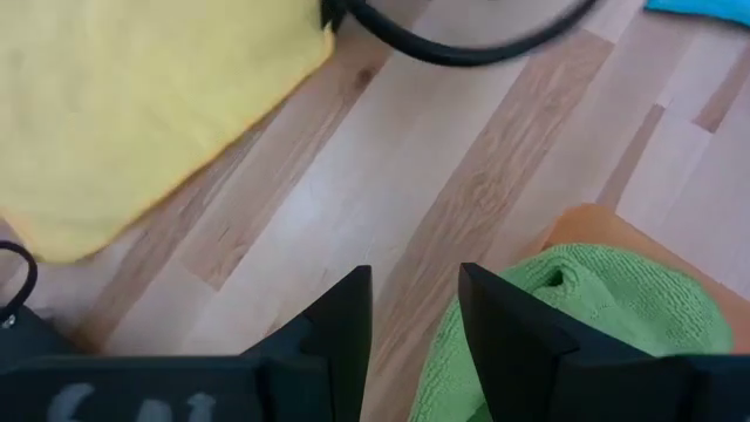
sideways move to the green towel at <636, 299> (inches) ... right 4
